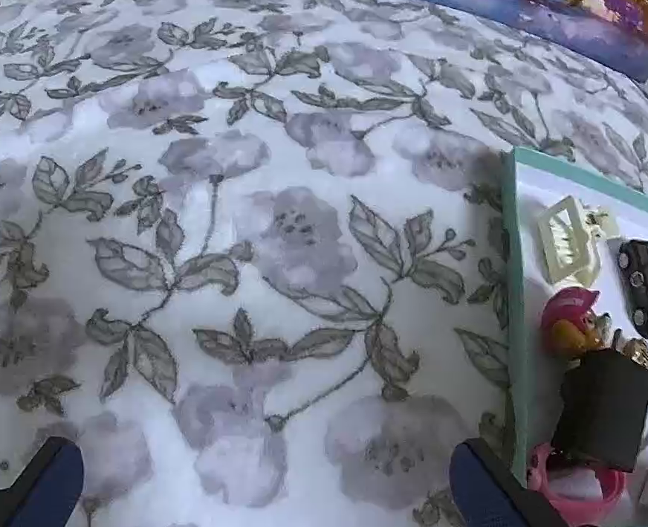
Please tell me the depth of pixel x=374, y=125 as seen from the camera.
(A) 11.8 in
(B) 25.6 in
A

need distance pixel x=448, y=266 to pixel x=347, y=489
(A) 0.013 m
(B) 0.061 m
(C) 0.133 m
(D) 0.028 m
C

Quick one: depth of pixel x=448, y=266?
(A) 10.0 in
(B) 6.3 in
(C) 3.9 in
A

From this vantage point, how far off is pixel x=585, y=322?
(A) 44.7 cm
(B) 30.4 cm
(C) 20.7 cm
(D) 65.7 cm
C

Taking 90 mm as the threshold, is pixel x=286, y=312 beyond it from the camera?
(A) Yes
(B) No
A

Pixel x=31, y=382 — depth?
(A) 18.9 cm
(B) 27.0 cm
A

